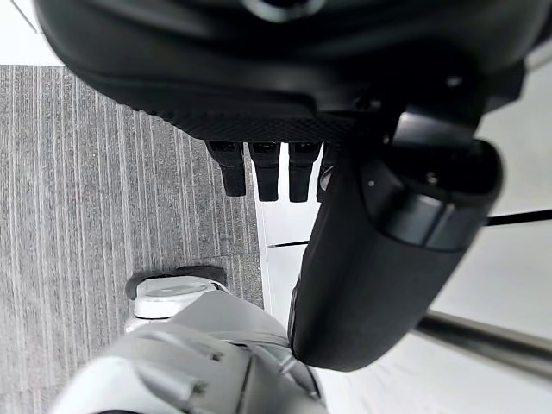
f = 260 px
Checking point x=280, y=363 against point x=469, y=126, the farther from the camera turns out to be point x=280, y=363.
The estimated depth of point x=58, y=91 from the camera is 54.7 cm.
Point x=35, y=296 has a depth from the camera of 51.1 cm.
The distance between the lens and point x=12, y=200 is 51.2 cm.
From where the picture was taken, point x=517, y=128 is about 11.3 cm away.
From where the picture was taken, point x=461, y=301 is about 14.2 cm away.
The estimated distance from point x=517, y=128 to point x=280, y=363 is 15.2 cm.
